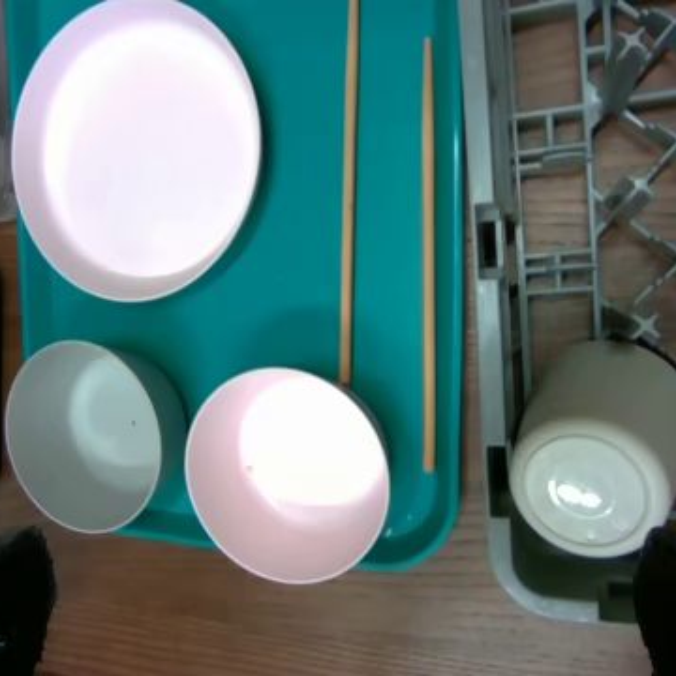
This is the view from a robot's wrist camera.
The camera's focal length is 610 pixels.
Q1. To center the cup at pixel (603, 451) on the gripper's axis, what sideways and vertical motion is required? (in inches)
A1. right by 3.6 and down by 2.2

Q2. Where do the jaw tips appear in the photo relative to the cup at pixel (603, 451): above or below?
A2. below

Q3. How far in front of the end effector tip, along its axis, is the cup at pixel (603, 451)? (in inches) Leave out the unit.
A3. 4.3

